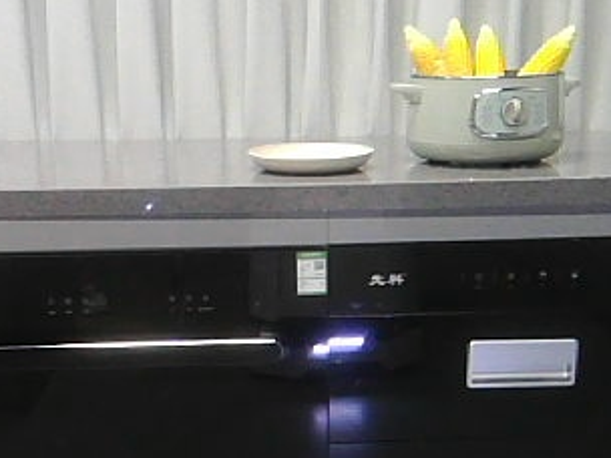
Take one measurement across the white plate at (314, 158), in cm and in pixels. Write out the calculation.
Actual size ≈ 17.3 cm
Edges: (252, 158), (368, 158)
Apparent size = 368 − 252 = 116 px
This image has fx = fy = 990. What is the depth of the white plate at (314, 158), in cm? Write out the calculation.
Distance from the camera = focal length × actual size / apparent size = 990 × 17.3 / 116 = 147.6 cm
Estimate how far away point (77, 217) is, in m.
1.391
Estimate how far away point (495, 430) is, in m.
1.512
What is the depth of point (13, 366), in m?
1.433
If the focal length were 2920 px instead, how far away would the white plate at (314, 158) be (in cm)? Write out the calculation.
Distance from the camera = focal length × actual size / apparent size = 2920 × 17.3 / 116 = 435.5 cm
